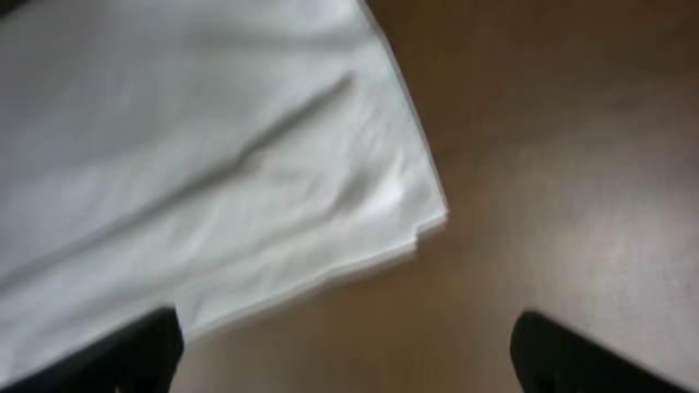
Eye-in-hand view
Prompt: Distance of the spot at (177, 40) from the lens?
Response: I'd say 0.243 meters.

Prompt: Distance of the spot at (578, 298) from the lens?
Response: I'd say 0.251 meters.

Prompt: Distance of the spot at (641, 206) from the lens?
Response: I'd say 0.229 meters.

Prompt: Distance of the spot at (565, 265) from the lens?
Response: I'd say 0.246 meters.

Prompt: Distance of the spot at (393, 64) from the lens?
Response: I'd say 0.228 meters.

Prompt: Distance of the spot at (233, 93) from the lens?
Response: I'd say 0.247 meters.

